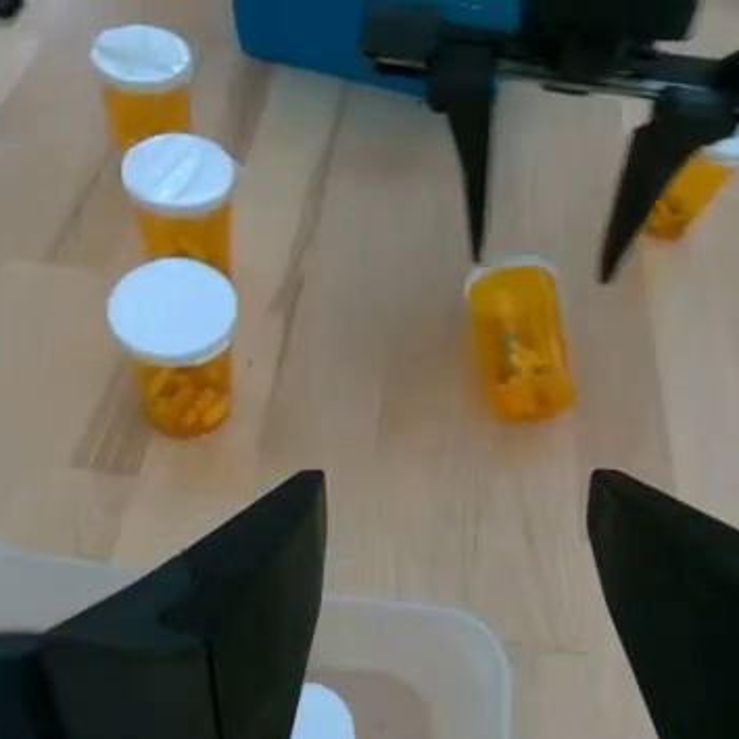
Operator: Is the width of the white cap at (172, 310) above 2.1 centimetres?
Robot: Yes
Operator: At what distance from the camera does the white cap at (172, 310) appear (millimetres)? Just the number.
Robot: 240
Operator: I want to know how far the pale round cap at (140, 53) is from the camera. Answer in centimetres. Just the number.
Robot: 31.4
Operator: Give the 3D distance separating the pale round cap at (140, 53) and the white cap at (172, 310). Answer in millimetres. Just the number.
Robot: 153
